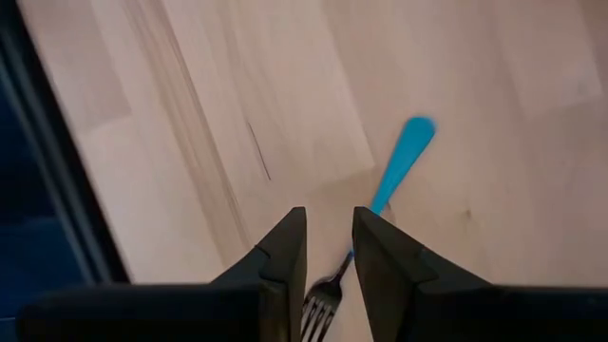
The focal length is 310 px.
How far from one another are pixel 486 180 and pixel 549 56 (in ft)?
0.268

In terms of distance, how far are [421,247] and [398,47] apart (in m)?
0.150

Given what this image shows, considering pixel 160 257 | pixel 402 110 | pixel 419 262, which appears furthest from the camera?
pixel 160 257

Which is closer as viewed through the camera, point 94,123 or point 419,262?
point 419,262

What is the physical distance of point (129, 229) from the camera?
0.695 feet

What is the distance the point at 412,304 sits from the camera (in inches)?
2.51

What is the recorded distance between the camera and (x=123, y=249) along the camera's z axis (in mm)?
214

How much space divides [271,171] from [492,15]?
164mm

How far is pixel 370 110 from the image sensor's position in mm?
192

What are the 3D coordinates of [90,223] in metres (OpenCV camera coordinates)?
(-0.147, 0.037, 0.211)

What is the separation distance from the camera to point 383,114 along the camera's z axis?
19.2cm

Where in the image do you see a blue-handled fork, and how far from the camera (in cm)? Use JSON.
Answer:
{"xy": [399, 157], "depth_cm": 19.4}

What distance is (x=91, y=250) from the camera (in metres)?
0.213

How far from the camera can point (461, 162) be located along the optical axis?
0.630ft

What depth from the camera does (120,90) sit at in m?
0.201

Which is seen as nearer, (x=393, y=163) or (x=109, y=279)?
(x=393, y=163)

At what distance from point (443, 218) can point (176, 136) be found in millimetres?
181

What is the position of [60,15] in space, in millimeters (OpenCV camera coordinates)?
(-158, -100, 198)
